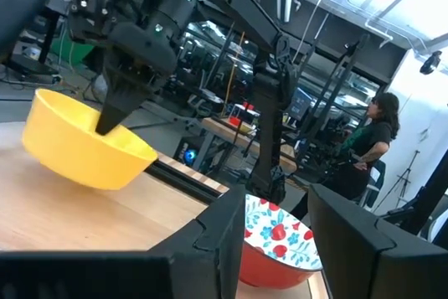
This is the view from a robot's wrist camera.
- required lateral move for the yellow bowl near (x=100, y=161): Left
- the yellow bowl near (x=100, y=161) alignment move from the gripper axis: 0.143 meters left, 0.032 meters down
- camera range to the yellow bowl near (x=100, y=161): 0.232 meters
